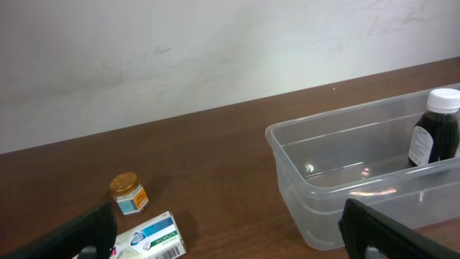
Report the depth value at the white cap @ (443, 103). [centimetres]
approx. 26.9 centimetres

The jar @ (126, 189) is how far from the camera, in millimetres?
approx. 313 millimetres

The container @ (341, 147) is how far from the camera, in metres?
approx. 0.335 metres

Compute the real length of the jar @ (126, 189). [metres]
approx. 0.059 metres

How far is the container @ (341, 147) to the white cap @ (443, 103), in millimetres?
approx. 124 millimetres

